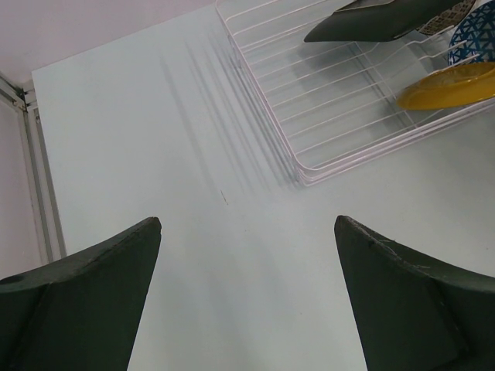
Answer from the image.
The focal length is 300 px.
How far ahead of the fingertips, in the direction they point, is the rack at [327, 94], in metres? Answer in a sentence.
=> In the pointing direction, the distance still to close between the jaws and the rack at [327, 94] is 0.355 m.
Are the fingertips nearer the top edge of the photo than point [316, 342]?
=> Yep.
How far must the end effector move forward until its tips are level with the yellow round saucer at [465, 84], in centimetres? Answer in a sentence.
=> Counting only the direction the gripper points, the yellow round saucer at [465, 84] is ahead of the jaw tips by 25.5 cm.
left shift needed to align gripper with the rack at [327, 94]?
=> Nope
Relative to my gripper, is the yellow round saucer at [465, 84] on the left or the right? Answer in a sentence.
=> To line up with the yellow round saucer at [465, 84], the gripper must shift right.
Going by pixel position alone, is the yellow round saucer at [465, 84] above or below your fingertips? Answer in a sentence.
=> In the photo, the yellow round saucer at [465, 84] is above the fingertips.
